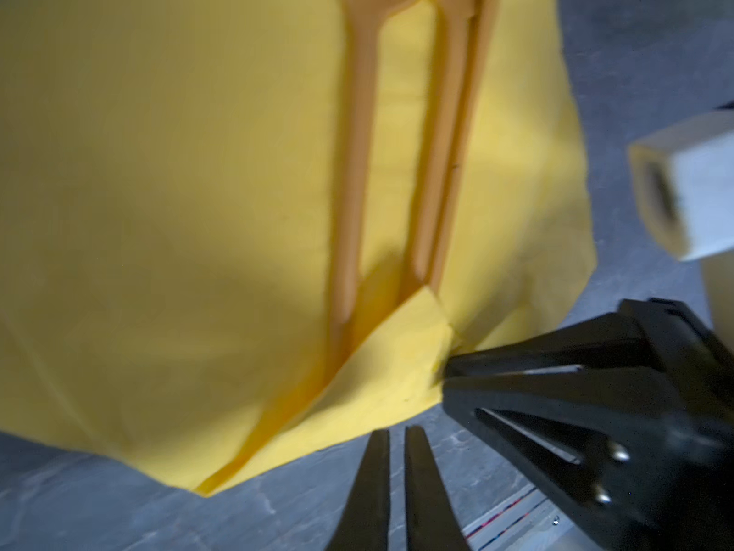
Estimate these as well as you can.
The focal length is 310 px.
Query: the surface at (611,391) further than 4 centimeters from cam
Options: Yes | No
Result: Yes
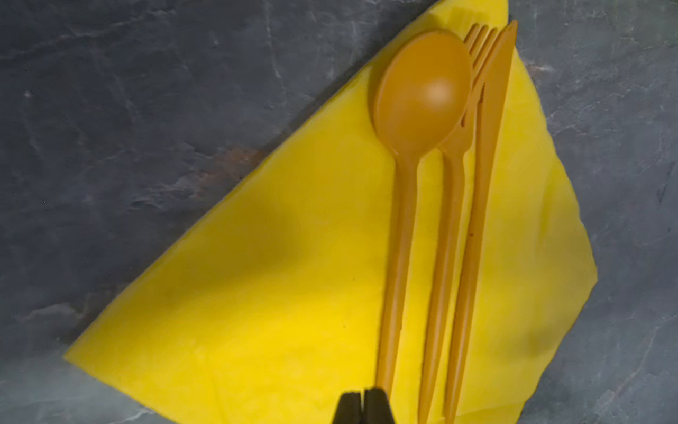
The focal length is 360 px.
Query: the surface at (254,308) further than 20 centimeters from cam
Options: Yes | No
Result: No
